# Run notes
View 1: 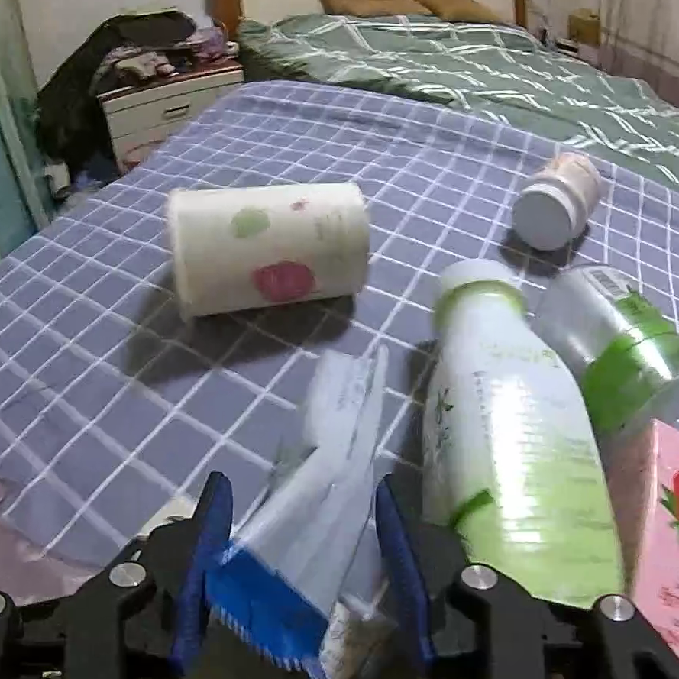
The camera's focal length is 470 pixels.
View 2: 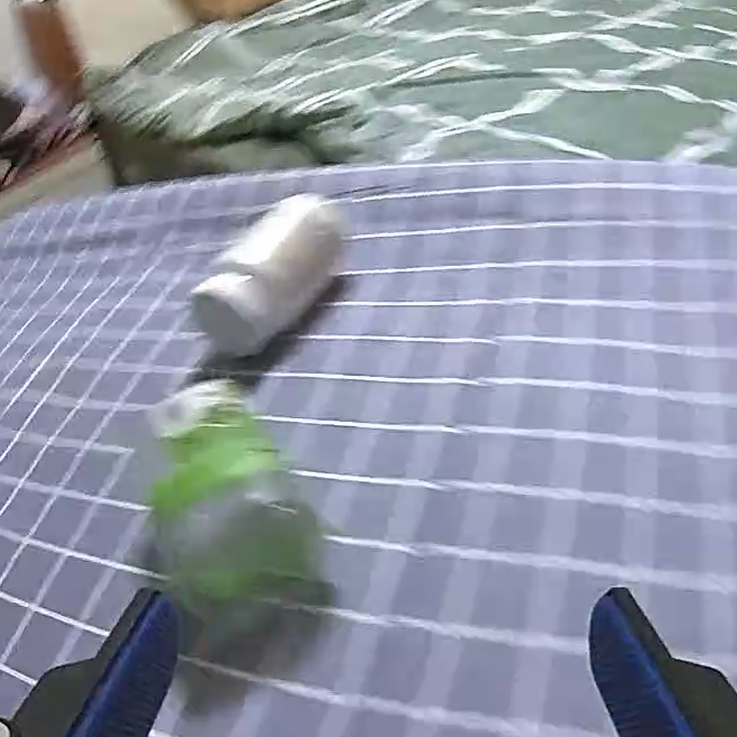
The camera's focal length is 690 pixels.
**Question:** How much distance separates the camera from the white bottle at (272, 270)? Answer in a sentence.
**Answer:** Along the camera's viewing axis, the white bottle at (272, 270) is 0.305 m out.

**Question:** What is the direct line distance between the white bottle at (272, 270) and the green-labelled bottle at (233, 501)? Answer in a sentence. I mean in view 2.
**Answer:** The green-labelled bottle at (233, 501) lies at a distance from the white bottle at (272, 270) of about 0.146 m.

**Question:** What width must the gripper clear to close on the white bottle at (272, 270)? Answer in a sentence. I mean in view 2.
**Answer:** The estimated width of the white bottle at (272, 270) is 0.050 m.

